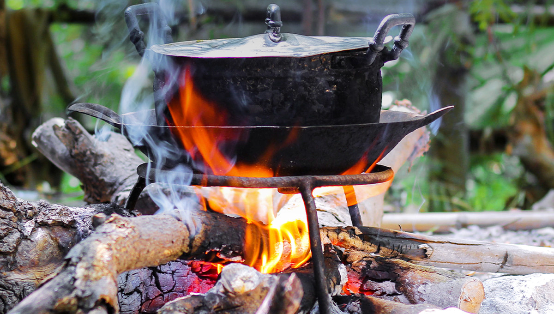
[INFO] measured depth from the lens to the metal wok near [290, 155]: 29 in
